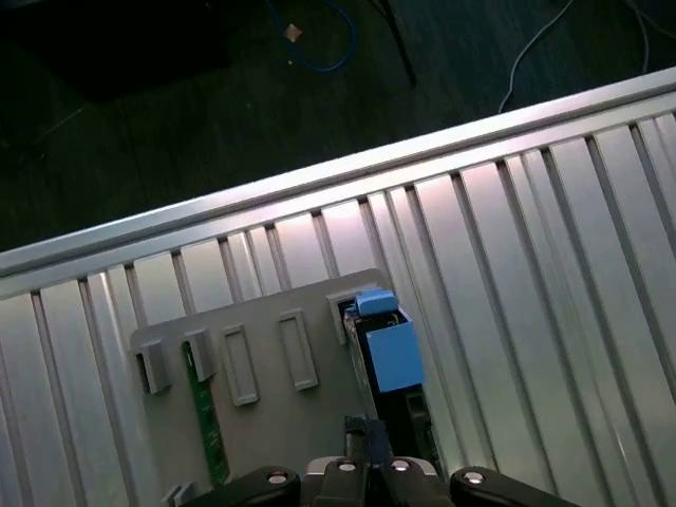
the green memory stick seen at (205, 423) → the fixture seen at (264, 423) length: 4.5cm.
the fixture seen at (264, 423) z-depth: 31.9cm.
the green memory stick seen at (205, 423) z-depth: 29.9cm.
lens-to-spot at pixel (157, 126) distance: 119.0cm.
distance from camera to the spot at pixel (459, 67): 122.6cm.
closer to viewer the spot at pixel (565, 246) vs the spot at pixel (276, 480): The spot at pixel (276, 480).
